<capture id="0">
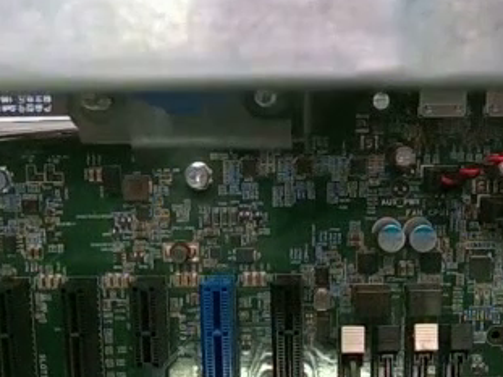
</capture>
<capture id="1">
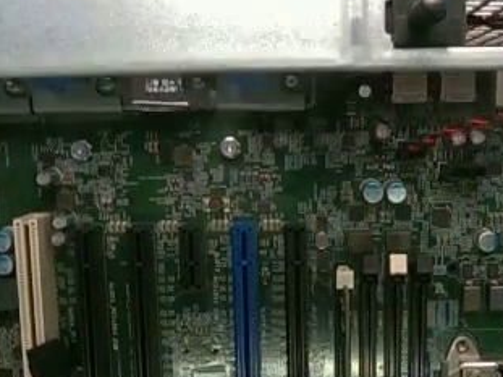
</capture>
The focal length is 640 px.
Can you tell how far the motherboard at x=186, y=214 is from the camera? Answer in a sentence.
Measured from the camera, the motherboard at x=186, y=214 is 25.9 centimetres away.
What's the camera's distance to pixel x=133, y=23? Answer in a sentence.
The camera depth at pixel x=133, y=23 is 10.1 centimetres.
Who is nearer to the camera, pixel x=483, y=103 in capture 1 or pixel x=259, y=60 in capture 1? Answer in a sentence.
Of the two, pixel x=483, y=103 in capture 1 and pixel x=259, y=60 in capture 1, the one nearest the camera is pixel x=259, y=60 in capture 1.
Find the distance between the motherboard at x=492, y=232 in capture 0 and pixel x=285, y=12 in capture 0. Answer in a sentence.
The motherboard at x=492, y=232 in capture 0 and pixel x=285, y=12 in capture 0 are 16.6 centimetres apart.
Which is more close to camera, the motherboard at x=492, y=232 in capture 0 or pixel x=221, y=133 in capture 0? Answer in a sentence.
Between the motherboard at x=492, y=232 in capture 0 and pixel x=221, y=133 in capture 0, the lens is nearest to pixel x=221, y=133 in capture 0.
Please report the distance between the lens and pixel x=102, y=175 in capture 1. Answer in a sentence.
Relative to the camera, pixel x=102, y=175 in capture 1 sits at a depth of 26.0 centimetres.
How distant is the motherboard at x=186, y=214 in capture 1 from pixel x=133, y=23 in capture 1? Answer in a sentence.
The distance from pixel x=133, y=23 in capture 1 to the motherboard at x=186, y=214 in capture 1 is 16.2 centimetres.
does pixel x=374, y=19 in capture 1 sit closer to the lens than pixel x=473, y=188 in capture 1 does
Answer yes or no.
Yes
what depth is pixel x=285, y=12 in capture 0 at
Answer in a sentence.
Along the camera's viewing axis, pixel x=285, y=12 in capture 0 is 3.5 centimetres out.
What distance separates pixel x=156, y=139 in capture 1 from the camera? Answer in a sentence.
Pixel x=156, y=139 in capture 1 sits 25.7 centimetres from the camera.
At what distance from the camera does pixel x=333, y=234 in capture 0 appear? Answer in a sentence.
The distance between the lens and pixel x=333, y=234 in capture 0 is 18.8 centimetres.
